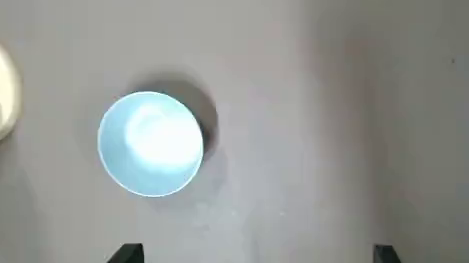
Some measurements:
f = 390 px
The white bowl at (149,143) is approximately 0.118 metres in width.
From the lens, the white bowl at (149,143) is about 0.469 metres away.
